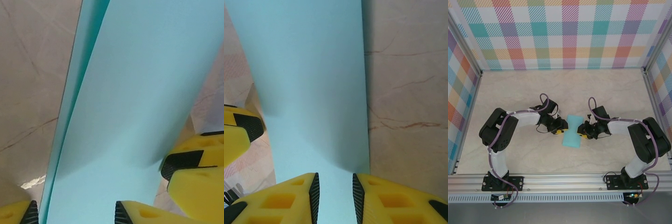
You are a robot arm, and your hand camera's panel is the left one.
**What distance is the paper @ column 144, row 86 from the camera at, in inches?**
That's 4.4 in.

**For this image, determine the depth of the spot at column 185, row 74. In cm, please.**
Looks like 13.6 cm.

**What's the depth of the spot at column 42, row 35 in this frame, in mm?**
65 mm, roughly.

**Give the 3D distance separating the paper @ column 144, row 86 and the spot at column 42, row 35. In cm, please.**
Around 5.7 cm.

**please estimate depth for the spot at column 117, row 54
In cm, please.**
I'd say 9.0 cm.

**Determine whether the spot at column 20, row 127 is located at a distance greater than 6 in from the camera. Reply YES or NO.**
NO.

